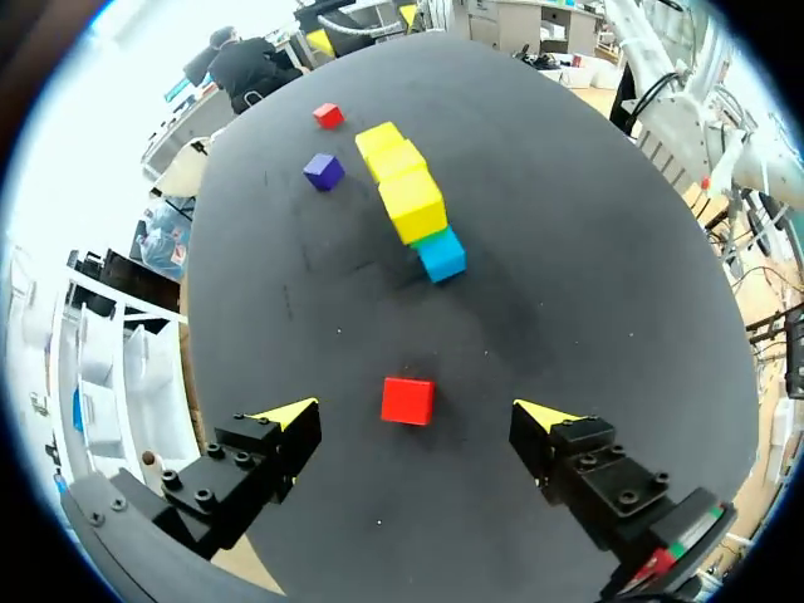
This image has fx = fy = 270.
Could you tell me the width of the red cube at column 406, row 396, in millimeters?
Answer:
33 mm
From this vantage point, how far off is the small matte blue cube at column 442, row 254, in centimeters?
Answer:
19.1 cm
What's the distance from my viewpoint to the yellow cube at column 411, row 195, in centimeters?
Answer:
14.0 cm
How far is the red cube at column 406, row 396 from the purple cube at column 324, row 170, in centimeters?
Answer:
24.1 cm
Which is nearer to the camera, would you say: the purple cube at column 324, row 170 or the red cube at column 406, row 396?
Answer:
The red cube
